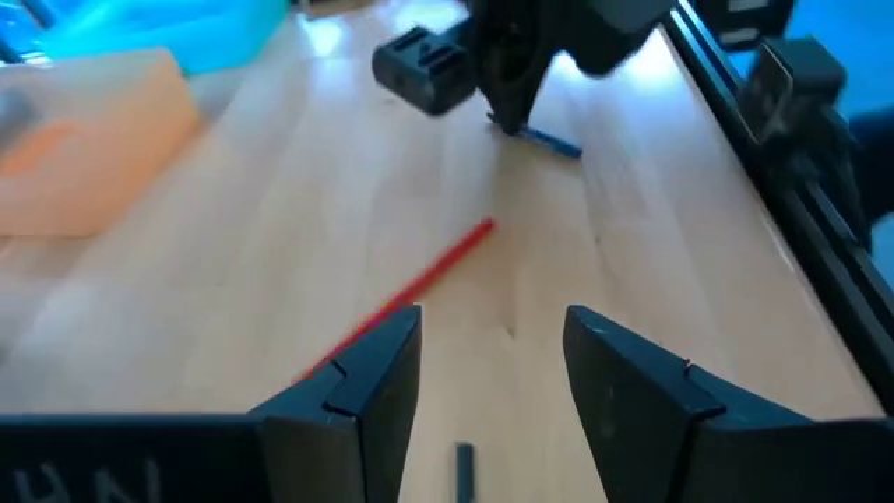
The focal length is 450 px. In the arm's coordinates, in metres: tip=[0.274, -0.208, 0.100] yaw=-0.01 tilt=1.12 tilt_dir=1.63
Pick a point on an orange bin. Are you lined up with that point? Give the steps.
Orange bin: pixel (101, 118)
Spot straight below the gripper: (514, 486)
Offset right in the image ≈ -0.302 m
Offset up in the image ≈ 0.265 m
Image right, in the arm's axes = (cos(yaw), sin(yaw)) = (cos(-0.01), sin(-0.01)) = (1.000, -0.010)
Image up, in the arm's axes = (-sin(yaw), cos(yaw)) = (0.010, 1.000)
Move = offset right * image right + offset up * image up = -0.302 * (1.000, -0.010) + 0.265 * (0.010, 1.000) = (-0.299, 0.268) m
Target = tip + move = (0.274, -0.208) + (-0.299, 0.268) = (-0.025, 0.060) m
Length of the move = sqrt((-0.299)^2 + 0.268^2) = 0.402 m
Lined up (within 0.02 m)? 0.402 >= 0.02, so no
